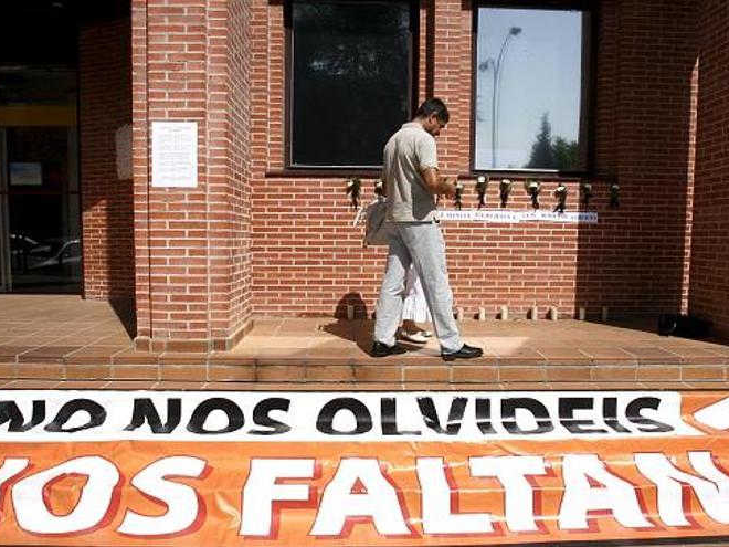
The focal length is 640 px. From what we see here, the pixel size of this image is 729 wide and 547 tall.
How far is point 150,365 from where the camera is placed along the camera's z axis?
15.8ft

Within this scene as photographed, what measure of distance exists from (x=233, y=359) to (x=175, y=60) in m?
2.31

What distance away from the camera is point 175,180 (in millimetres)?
5020

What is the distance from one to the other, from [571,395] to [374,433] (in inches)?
53.9

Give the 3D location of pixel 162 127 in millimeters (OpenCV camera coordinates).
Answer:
(-1549, -1122, 4991)

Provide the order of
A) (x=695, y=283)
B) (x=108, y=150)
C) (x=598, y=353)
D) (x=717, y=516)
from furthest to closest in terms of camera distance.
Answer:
(x=108, y=150) → (x=695, y=283) → (x=598, y=353) → (x=717, y=516)

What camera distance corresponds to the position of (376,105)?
22.2 ft

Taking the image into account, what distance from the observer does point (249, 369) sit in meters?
4.76

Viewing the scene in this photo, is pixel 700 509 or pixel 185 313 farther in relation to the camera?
pixel 185 313

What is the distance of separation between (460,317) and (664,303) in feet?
7.41

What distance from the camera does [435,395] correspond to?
4.30m

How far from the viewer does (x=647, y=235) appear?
6755 mm

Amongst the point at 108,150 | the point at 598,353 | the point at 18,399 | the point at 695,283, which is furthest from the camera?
the point at 108,150

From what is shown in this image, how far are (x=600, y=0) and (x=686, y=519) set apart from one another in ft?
17.9

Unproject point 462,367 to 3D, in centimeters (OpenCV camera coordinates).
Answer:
(72, 69, 469)

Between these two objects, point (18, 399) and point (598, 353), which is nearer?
point (18, 399)

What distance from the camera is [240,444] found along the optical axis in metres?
3.82

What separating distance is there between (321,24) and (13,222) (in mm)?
5167

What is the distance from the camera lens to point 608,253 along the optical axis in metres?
6.74

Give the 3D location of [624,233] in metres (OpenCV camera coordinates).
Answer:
(2.77, -0.42, 6.73)

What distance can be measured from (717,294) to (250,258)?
4.40m

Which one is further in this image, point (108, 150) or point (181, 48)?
point (108, 150)

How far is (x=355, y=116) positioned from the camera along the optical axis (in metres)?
6.78
